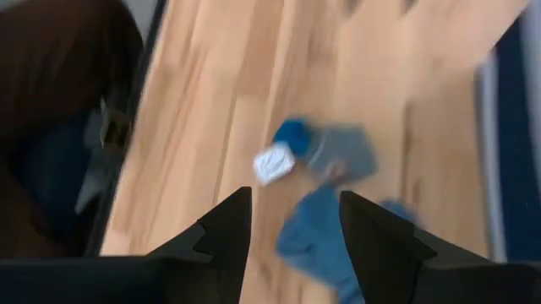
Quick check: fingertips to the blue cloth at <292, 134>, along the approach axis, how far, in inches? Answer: 8.9 inches.
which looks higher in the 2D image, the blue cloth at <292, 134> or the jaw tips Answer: The blue cloth at <292, 134>.
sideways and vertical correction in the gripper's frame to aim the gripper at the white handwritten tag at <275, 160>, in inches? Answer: Left: 0.3 inches, down: 2.7 inches.
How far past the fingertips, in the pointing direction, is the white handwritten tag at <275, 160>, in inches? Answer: 8.3 inches.
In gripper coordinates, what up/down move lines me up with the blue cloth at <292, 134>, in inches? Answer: Down: 1.6 inches.
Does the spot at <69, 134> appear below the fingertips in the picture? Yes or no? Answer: No.
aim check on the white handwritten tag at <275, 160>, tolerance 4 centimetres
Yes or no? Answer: No.
